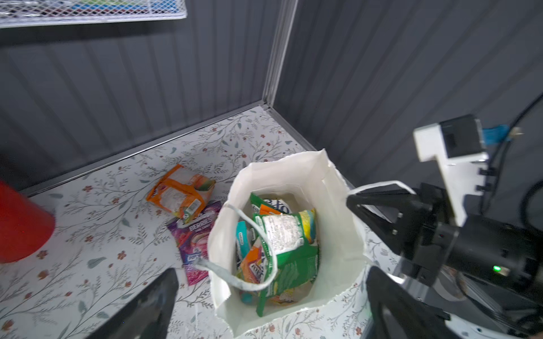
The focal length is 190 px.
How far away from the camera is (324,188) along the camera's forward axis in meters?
0.32

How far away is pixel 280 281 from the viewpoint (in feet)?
1.00

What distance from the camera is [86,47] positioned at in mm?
375

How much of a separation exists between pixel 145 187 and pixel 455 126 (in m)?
0.61

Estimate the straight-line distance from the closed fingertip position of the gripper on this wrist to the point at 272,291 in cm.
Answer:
24.0

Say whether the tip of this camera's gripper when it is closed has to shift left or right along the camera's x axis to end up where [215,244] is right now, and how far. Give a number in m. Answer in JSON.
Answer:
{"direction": "left", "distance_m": 0.069}

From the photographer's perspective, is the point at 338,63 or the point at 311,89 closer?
the point at 338,63

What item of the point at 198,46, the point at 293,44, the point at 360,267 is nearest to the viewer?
the point at 360,267

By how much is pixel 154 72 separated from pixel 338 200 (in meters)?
0.53

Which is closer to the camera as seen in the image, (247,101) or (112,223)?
(112,223)

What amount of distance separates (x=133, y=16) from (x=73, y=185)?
417 mm

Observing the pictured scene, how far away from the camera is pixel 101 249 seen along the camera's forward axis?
41.0cm

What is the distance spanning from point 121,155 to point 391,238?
0.67 meters

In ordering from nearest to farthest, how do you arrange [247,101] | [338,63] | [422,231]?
[422,231]
[338,63]
[247,101]

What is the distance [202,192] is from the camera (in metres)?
0.48

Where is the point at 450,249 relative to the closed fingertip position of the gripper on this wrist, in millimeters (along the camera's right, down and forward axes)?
(174, 21, 90)

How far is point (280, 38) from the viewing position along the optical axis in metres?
0.67

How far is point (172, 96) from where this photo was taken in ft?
1.85

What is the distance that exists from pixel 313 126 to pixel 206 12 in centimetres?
47.8

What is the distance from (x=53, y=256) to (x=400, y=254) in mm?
617

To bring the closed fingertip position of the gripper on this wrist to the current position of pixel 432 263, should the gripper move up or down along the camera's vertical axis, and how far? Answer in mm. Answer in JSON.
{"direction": "down", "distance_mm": 31}

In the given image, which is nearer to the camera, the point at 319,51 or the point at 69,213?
the point at 69,213

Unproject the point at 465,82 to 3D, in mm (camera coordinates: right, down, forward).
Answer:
(409, -172, 401)

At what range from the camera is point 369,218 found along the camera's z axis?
0.800ft

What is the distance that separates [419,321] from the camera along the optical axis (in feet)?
0.21

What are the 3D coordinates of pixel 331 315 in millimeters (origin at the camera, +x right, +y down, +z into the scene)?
(137, 315, 441)

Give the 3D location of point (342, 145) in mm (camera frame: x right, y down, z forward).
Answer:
(258, -81, 692)
